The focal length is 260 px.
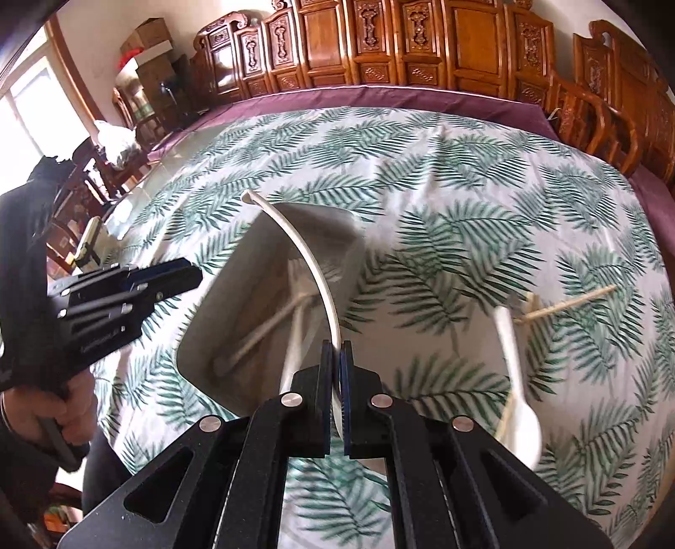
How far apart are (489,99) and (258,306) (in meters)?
1.098

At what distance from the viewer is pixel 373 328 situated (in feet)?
0.777

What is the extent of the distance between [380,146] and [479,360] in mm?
363

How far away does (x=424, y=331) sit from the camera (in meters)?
0.225

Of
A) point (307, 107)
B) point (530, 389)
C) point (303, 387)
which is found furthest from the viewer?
point (307, 107)

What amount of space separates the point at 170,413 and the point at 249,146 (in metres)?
0.541

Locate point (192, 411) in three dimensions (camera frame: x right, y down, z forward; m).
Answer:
(-0.156, 0.145, 0.218)

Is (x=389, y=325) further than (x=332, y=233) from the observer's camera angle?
No

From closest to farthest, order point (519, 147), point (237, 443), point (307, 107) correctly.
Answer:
point (237, 443) → point (519, 147) → point (307, 107)

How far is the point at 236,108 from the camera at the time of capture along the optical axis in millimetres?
1156

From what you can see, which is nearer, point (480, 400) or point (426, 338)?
point (480, 400)

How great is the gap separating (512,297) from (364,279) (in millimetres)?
153

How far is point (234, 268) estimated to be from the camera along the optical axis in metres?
0.258

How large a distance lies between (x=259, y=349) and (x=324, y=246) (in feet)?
0.440

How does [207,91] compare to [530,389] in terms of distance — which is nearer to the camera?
[530,389]

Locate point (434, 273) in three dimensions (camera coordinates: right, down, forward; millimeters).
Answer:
(100, -1, 255)

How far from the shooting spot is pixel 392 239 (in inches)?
11.39

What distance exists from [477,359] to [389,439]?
6.89 inches

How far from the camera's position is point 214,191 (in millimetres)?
436

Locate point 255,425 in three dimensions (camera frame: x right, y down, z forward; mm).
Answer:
(-24, 44, 65)

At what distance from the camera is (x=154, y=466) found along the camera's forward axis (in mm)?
41

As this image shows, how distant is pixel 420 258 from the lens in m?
0.268

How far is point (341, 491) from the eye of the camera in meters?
0.159
